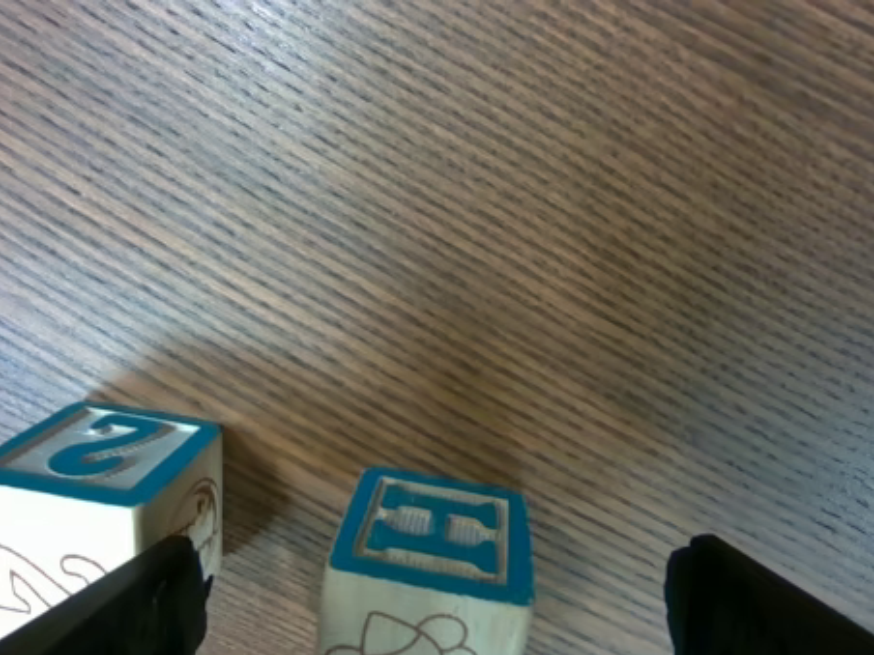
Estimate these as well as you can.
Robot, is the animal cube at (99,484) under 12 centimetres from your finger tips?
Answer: Yes.
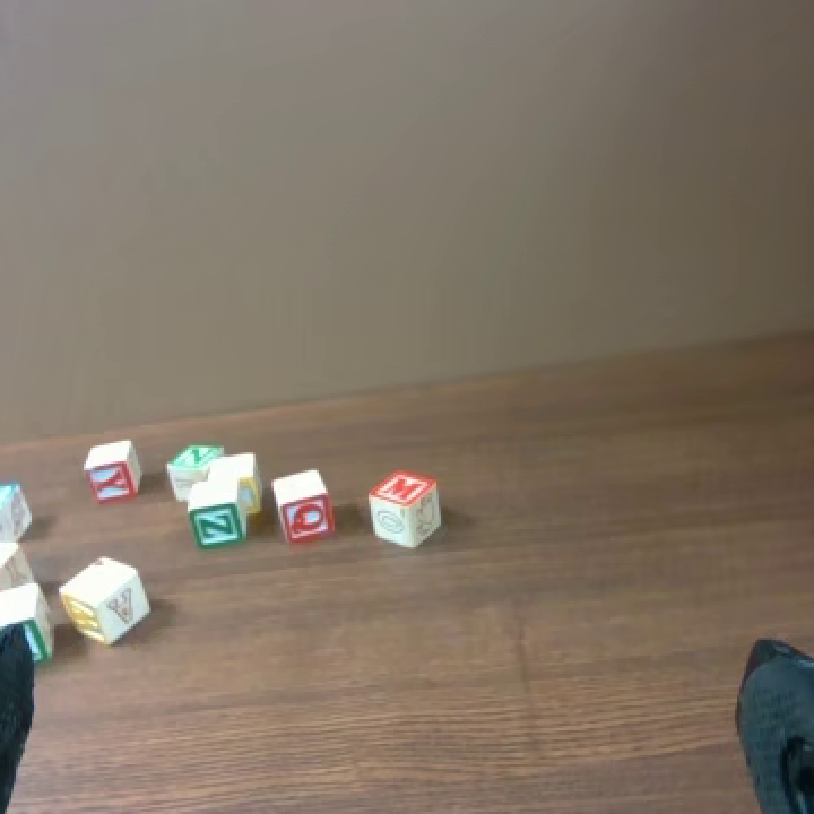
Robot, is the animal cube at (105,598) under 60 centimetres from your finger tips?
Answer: Yes.
